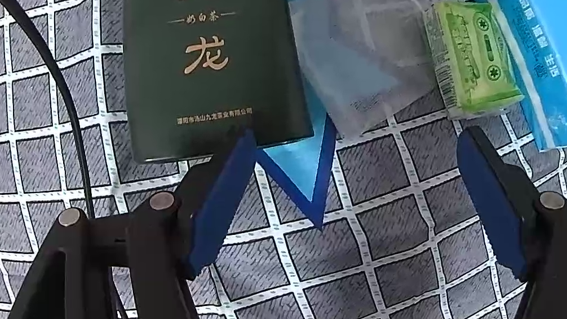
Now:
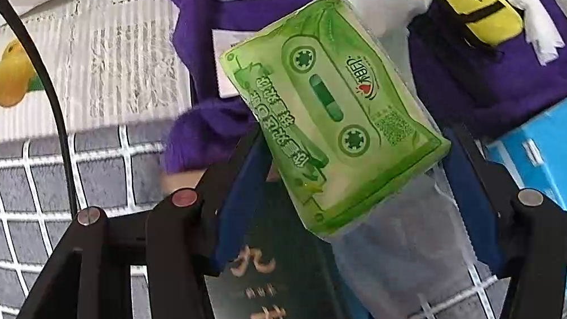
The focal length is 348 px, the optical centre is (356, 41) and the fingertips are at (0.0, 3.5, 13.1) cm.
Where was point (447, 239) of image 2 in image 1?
[416, 48]
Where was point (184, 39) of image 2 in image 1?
out of view
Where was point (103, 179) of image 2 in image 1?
out of view
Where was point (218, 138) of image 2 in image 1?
out of view
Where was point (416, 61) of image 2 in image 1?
out of view
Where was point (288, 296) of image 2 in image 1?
[230, 25]
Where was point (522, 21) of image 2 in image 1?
out of view
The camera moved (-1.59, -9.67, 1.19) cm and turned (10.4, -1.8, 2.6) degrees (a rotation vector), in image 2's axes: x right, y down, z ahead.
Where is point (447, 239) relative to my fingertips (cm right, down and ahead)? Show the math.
Same point in image 1: (416, 48)
Lens distortion: too large to triangulate
Estimated depth ≈ 21.1 cm
Right of the camera ≈ 6.4 cm
Down from the camera ≈ 14.0 cm
From the fingertips = (right, down, depth) − fingertips = (6.4, 14.0, 21.1) − (0.0, 3.5, 13.1) = (6.4, 10.5, 8.0) cm
Would the fingertips close on that exact spot? no
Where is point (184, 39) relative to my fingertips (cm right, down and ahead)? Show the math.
Same point in image 1: out of view, so can't triangulate
Estimated depth ≈ 20.7 cm
Right of the camera ≈ -11.3 cm
Down from the camera ≈ -0.1 cm
From the fingertips = (right, down, depth) − fingertips = (-11.3, -0.1, 20.7) − (0.0, 3.5, 13.1) = (-11.3, -3.6, 7.6) cm
Would the fingertips close on that exact spot? no
